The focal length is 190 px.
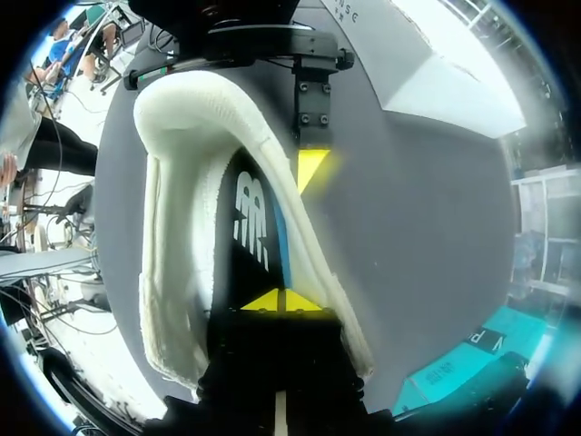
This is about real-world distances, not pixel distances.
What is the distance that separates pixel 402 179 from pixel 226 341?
0.630 ft

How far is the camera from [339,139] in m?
0.16

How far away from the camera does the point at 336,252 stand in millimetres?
159

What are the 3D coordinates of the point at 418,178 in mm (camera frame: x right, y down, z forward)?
(138, -42, 160)

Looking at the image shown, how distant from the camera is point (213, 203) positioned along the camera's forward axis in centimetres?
13.1

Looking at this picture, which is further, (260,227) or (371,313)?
(371,313)

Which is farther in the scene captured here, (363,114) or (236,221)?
(363,114)

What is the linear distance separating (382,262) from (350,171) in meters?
0.09

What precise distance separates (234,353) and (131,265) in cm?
17.9

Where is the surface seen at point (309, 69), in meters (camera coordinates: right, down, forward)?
(0.014, -0.083, 0.082)

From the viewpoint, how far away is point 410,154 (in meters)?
0.16

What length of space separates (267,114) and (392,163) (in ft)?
0.42

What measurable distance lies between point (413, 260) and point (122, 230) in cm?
31.6

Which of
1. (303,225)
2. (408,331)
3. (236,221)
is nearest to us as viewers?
(303,225)

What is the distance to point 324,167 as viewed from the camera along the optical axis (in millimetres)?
160

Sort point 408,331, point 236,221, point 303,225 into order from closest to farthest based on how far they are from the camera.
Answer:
point 303,225 → point 236,221 → point 408,331

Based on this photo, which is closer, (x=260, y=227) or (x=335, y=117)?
(x=260, y=227)

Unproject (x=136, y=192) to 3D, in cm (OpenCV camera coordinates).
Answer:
(-15.9, -2.9, 16.0)

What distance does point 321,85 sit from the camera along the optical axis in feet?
0.31

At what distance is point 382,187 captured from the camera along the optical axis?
160 millimetres

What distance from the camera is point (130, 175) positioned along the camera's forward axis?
160mm

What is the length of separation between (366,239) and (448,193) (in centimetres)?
12.6

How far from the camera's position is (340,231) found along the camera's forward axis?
0.16 meters
